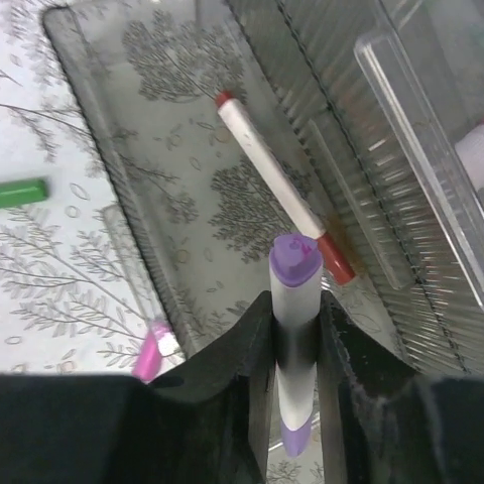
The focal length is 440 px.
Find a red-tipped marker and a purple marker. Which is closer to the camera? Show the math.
Red-tipped marker: pixel (279, 187), depth ~ 23.4 cm
Purple marker: pixel (294, 282), depth ~ 10.4 cm
Comparison: 10.4 < 23.4
Answer: purple marker
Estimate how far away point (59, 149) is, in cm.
23.0
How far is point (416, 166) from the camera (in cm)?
9.7
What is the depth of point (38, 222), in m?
0.228
